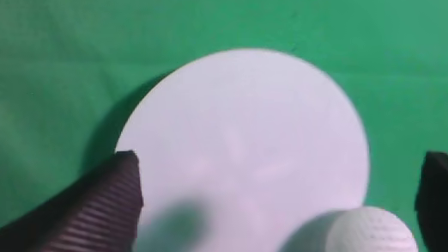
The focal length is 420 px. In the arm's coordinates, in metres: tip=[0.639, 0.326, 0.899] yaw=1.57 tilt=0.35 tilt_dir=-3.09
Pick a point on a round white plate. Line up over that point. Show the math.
Round white plate: at (245, 164)
Spot straight below the gripper: (283, 137)
Gap right in the image ≈ -0.018 m
Gap up in the image ≈ -0.013 m
Image right, in the arm's axes = (cos(yaw), sin(yaw)) = (cos(1.57), sin(1.57)) = (0.001, 1.000)
Image up, in the arm's axes = (-sin(yaw), cos(yaw)) = (-1.000, 0.001)
Move = gap right * image right + gap up * image up = -0.018 * (0.001, 1.000) + (-0.013) * (-1.000, 0.001) = (0.013, -0.018) m
New position = tip + move = (0.639, 0.326) + (0.013, -0.018) = (0.652, 0.308) m
Distance to move = sqrt(0.013^2 + (-0.018)^2) = 0.022 m
Lined up before moving (within 0.02 m)? 0.022 >= 0.02, so no
